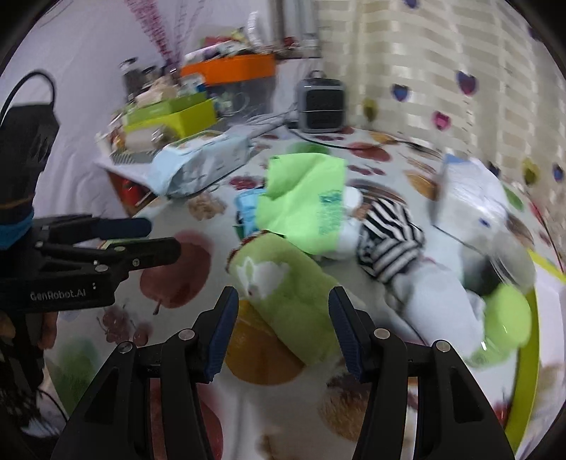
Checking the green rabbit towel at (287, 301) against the surface at (405, 147), the farther from the camera turns out to be the surface at (405, 147).
Checking the surface at (410, 332) against the surface at (449, 222), the farther from the camera turns out to be the surface at (449, 222).
Checking the surface at (324, 305) against the surface at (377, 400), the farther from the camera turns out to be the surface at (324, 305).
